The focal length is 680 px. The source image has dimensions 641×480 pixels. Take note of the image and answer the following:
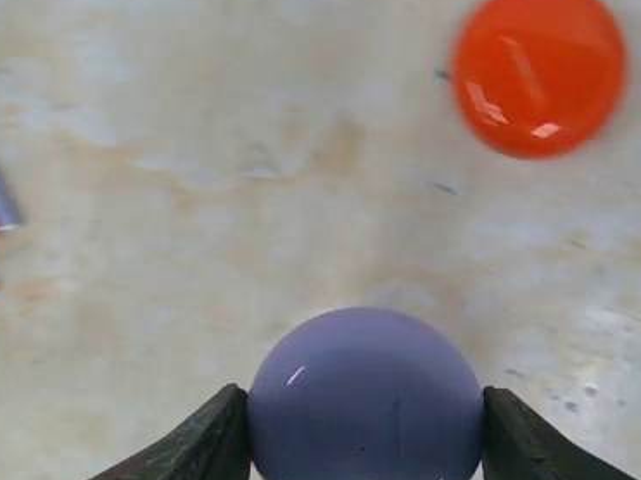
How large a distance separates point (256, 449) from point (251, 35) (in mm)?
136

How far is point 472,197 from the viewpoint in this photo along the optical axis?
20.6 centimetres

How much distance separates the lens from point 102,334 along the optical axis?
227 millimetres

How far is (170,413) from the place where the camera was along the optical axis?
0.223m

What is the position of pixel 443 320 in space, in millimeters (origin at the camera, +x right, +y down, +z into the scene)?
(38, 25, 207)

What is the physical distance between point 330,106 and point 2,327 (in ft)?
0.429

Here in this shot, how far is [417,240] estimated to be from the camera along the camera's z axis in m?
0.208

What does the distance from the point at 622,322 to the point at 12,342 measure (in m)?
0.197

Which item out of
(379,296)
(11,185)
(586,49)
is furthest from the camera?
(11,185)

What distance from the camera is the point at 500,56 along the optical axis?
18.5cm

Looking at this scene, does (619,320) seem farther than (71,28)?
No

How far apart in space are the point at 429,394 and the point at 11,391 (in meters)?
0.167

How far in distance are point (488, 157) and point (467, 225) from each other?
2.1 cm

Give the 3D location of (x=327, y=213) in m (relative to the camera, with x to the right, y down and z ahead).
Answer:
(0.003, -0.008, 0.214)

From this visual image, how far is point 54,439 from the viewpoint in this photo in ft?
0.755

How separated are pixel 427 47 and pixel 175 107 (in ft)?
0.264

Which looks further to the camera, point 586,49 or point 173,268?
point 173,268

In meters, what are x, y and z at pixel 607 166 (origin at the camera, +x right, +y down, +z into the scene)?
(0.086, -0.022, 0.198)

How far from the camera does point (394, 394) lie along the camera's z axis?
123 millimetres

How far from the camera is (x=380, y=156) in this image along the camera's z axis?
8.30 inches

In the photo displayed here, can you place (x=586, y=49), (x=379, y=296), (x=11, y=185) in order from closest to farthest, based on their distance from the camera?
(x=586, y=49) < (x=379, y=296) < (x=11, y=185)

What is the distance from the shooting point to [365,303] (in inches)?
8.33

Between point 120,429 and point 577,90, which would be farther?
point 120,429
